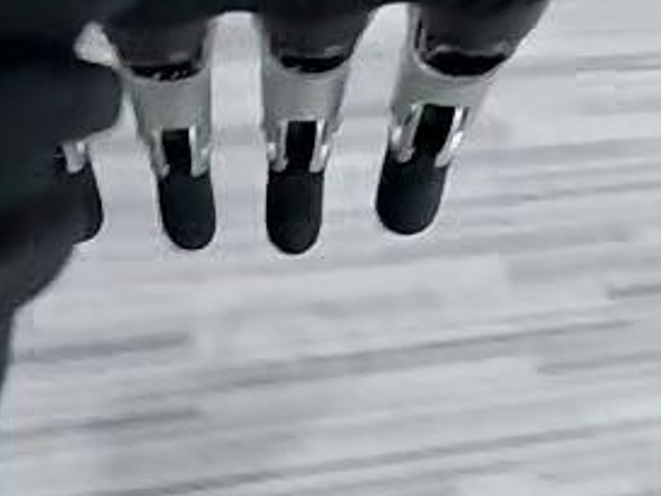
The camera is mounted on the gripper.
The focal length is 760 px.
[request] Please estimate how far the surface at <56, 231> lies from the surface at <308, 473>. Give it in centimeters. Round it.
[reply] 61
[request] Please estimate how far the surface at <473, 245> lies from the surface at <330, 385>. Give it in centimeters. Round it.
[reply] 21
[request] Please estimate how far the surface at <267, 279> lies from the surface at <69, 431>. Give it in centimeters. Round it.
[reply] 23
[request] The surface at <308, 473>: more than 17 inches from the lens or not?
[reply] Yes.
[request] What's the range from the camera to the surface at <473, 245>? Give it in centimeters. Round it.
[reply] 80
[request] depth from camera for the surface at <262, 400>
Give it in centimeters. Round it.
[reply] 67
